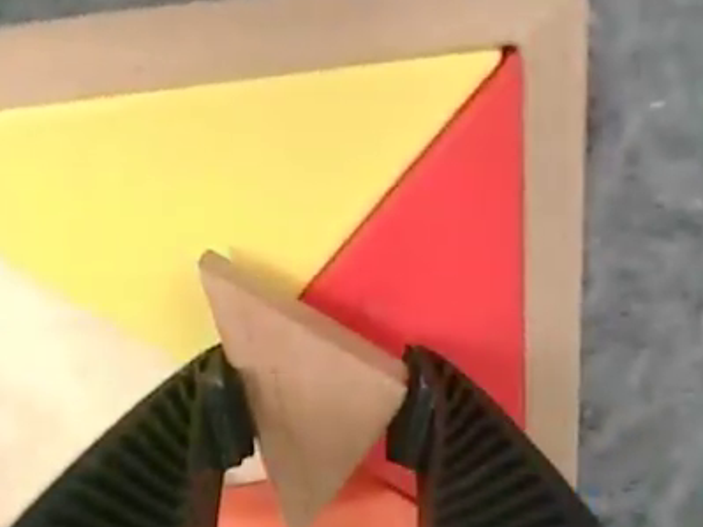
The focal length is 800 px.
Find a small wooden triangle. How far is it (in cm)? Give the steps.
Location: (328, 388)
Edge pixels: (249, 396), (381, 350)
Size in the image = sqrt((381 - 249)^2 + (396 - 350)^2) = 140 px
Physical size: about 2.3 cm
Distance = focal length * physical size / size in the image = 800 * 2.3 / 140 = 13.1 cm
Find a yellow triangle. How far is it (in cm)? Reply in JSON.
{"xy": [104, 194], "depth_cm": 12.3}
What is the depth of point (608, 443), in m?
0.164
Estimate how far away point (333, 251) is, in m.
0.131
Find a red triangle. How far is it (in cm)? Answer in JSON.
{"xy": [429, 274], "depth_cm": 13.5}
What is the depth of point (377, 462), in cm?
15.4
